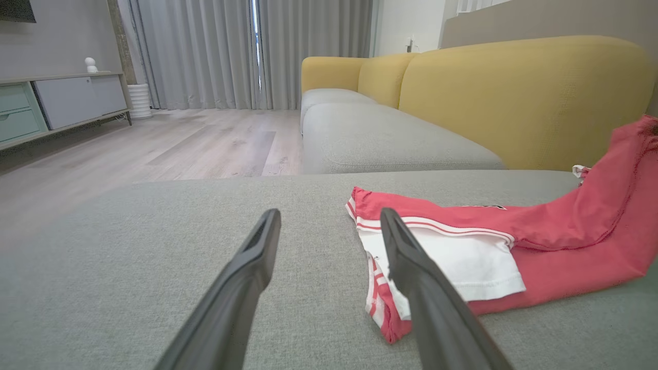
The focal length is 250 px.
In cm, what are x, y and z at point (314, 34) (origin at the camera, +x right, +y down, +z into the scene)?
(-18.4, -208.5, 320.5)

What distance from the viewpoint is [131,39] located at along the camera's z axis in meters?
2.91

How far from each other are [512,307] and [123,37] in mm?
3660

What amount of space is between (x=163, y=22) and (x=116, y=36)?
0.74m

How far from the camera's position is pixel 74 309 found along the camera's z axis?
0.634 feet

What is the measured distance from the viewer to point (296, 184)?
412mm

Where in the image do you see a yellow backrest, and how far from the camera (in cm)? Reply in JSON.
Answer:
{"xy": [518, 97], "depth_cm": 71.9}

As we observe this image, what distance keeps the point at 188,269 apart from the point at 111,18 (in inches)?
137.81

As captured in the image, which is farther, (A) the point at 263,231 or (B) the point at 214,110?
(B) the point at 214,110

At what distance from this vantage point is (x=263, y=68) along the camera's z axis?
10.904ft

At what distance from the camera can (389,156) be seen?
665mm

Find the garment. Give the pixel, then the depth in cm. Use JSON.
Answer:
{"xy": [488, 242], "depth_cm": 23.0}

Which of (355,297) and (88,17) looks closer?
(355,297)

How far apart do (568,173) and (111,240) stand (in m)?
0.84

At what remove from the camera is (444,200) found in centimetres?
35.5

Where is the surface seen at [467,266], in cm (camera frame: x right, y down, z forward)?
(11.6, 6.0, 20.9)

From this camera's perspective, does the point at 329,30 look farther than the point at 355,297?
Yes

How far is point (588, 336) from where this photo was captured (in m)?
0.18

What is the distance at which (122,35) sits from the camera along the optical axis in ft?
8.12
